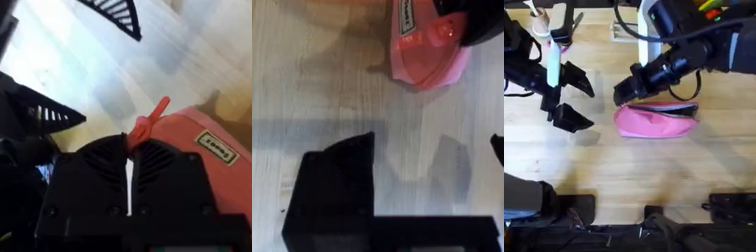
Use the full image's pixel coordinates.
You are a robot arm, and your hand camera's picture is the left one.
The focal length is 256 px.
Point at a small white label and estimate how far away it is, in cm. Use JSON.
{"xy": [214, 146], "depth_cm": 23.0}
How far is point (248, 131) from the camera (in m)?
0.25
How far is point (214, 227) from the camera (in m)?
0.10
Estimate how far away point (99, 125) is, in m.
0.37
